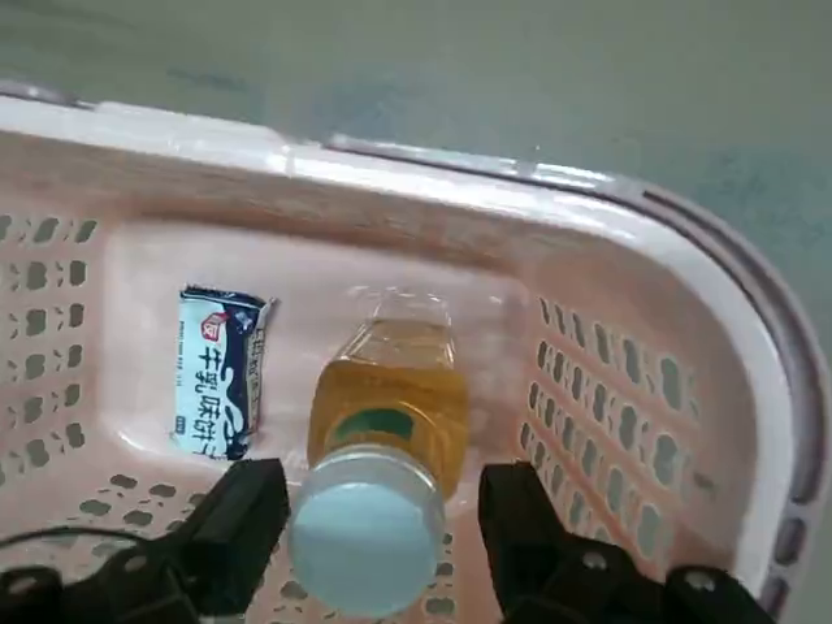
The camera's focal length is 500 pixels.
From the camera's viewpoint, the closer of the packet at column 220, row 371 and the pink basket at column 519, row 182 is the pink basket.
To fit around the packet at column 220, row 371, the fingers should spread 4.2 cm.
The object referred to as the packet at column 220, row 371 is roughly 8.8 cm long.
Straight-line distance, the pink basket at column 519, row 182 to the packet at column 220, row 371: 20.6 cm.
